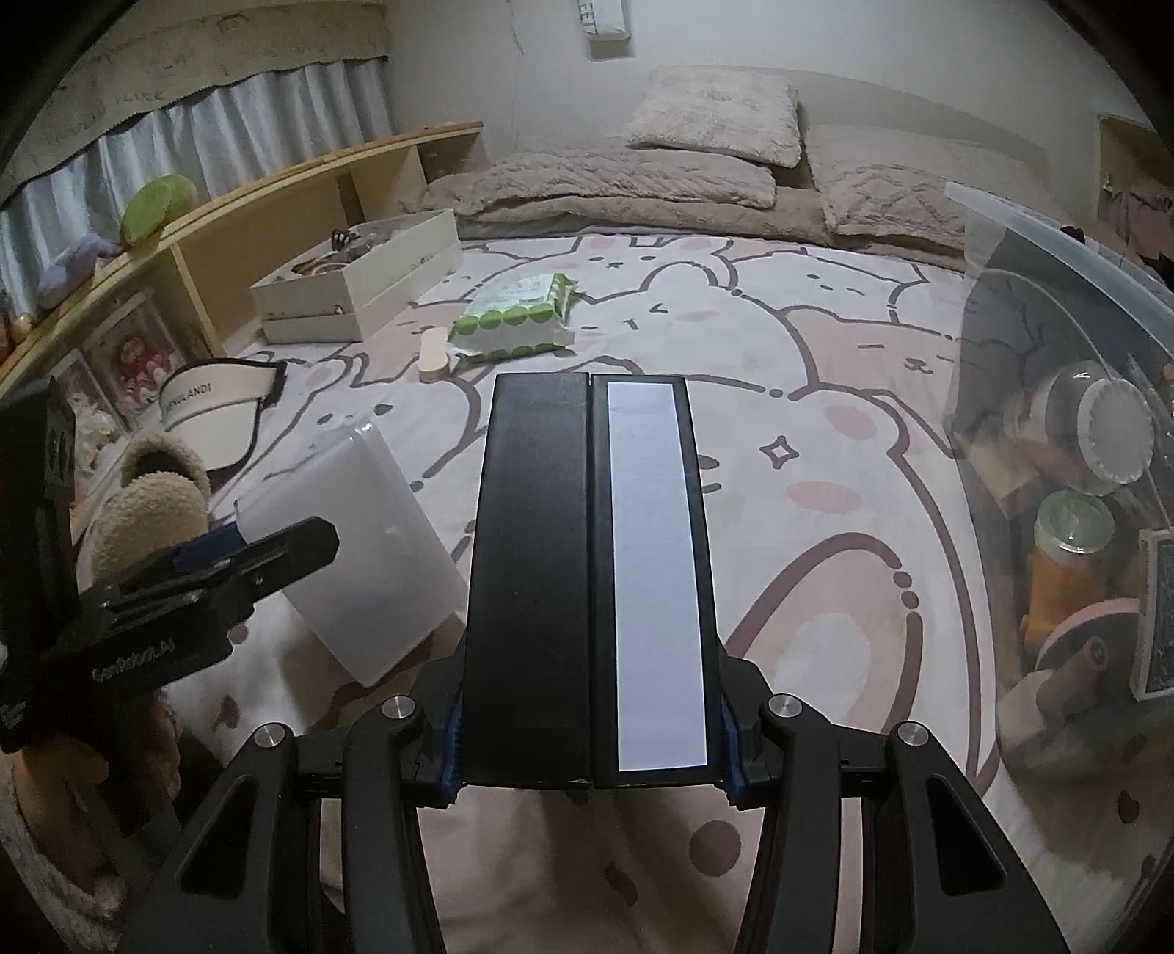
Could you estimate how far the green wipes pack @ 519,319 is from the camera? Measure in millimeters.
425 mm
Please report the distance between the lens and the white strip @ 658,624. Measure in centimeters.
9.1 cm
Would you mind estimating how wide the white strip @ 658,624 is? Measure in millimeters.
18 mm
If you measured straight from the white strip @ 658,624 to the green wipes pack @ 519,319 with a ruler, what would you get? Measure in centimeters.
40.4 cm
